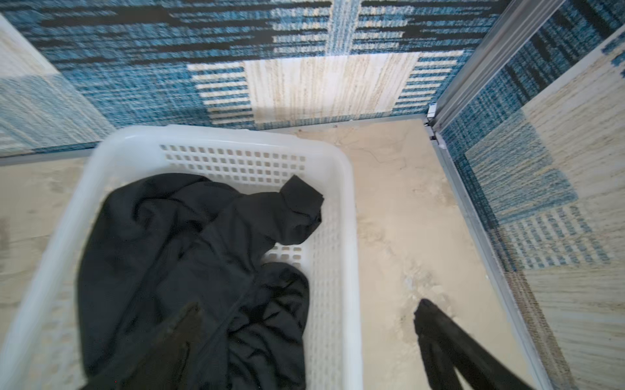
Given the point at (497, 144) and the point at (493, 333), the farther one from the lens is the point at (497, 144).
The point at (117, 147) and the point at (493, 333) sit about 49.5 centimetres from each other.
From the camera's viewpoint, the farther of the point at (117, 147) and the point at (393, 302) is the point at (393, 302).
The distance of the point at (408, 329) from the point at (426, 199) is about 17.8 centimetres.
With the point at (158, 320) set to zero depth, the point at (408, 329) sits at 7.2 centimetres.
